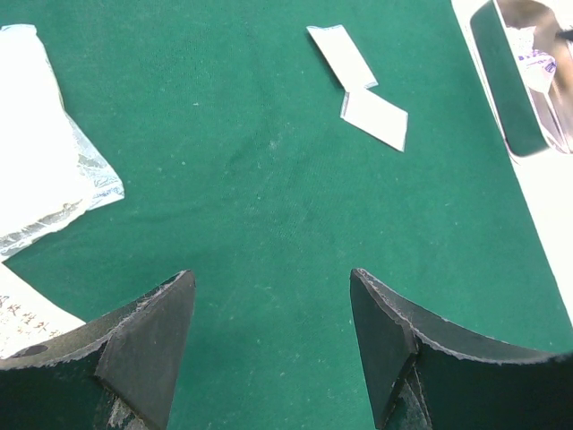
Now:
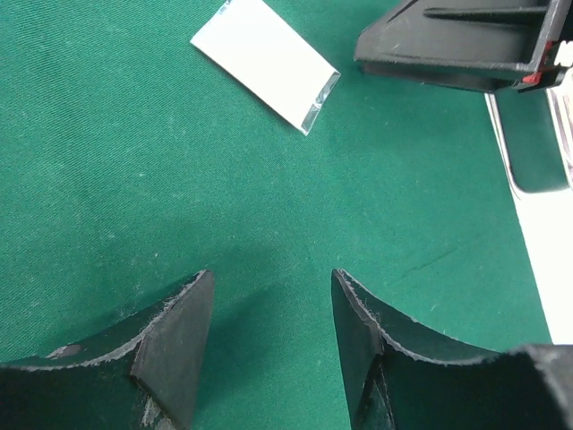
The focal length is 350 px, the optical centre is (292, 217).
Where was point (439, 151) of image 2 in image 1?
[449, 115]
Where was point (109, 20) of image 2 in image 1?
[270, 18]
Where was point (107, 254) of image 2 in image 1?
[266, 116]
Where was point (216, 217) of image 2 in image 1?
[316, 113]
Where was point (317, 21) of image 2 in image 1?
[370, 32]
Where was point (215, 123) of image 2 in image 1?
[316, 70]
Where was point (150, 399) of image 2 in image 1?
on the gripper
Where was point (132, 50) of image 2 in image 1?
[279, 32]
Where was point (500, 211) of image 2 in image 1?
[498, 163]
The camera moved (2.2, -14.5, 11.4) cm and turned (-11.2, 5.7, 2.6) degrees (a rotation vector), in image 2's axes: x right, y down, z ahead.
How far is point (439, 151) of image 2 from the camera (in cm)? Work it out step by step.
In image 1: (449, 115)
Lens distortion: small
Without the rotation = (449, 115) rotated by (11.2, -5.7, -2.6) degrees = (413, 34)
Parallax in y = 34 - 151 = -117 px
Pixels from centre = 34 - 217 = -183 px
Depth = (focal length × move down - pixels from centre × move ahead) / parallax = (350 × (-14.5) - (-183) × 11.4) / (-117) = (-5075 - (-2086.2)) / (-117) = -2988.8 / (-117) = 25.5 cm
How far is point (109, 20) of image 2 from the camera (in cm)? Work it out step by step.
In image 1: (270, 18)
Lens distortion: small
Without the rotation = (270, 18) rotated by (11.2, -5.7, -2.6) degrees = (216, -87)
Parallax in x = 216 - 109 = 107 px
Pixels from centre = 216 - 292 = -76 px
Depth = (focal length × move right - pixels from centre × move ahead) / parallax = (350 × 2.2 - (-76) × 11.4) / 107 = (770 - (-866.4)) / 107 = 1636.4 / 107 = 15.3 cm
